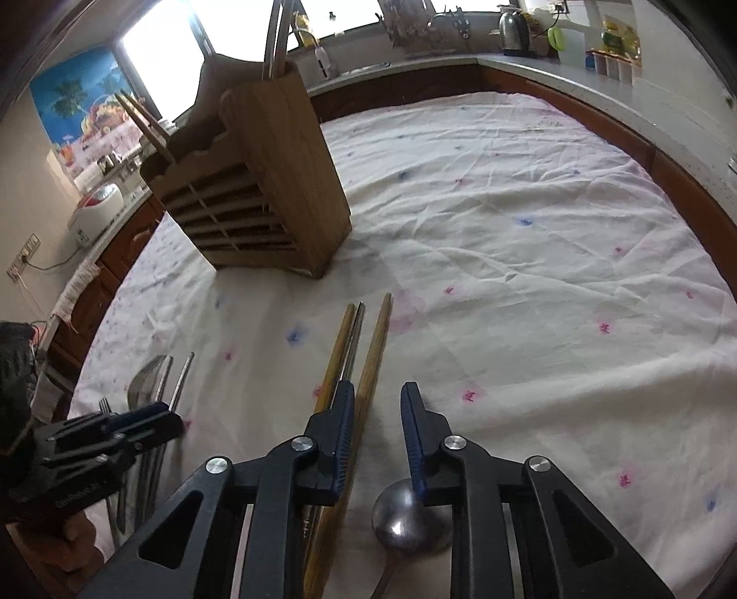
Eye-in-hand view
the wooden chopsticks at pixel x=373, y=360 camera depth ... 5.7 in
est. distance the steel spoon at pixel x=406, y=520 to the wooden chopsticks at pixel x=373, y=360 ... 3.2 in
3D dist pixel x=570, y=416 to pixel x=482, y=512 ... 3.1 in
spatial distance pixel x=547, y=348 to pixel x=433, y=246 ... 3.9 in
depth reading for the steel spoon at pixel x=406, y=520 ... 3.7 in
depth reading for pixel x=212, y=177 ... 5.7 in
